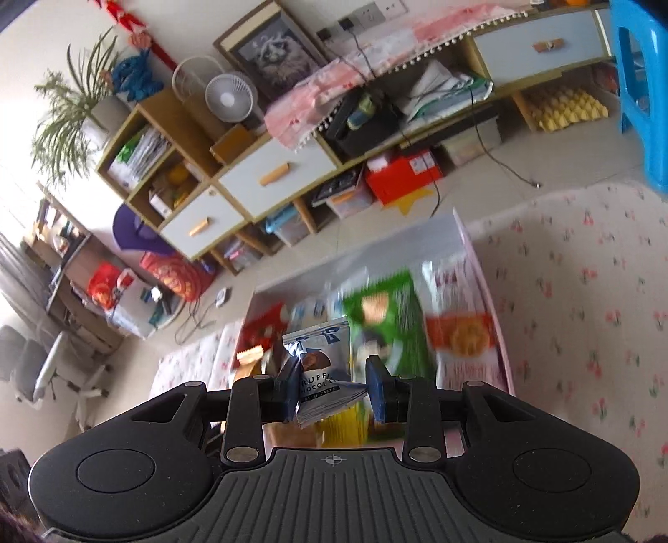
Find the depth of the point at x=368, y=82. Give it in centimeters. 70.6 centimeters
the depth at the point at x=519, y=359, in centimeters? 19.3 centimeters
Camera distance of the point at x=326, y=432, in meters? 0.210 meters
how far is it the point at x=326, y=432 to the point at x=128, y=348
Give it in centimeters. 215.7 centimeters
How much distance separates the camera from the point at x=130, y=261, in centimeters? 157.7 centimeters
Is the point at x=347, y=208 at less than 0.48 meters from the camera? nope
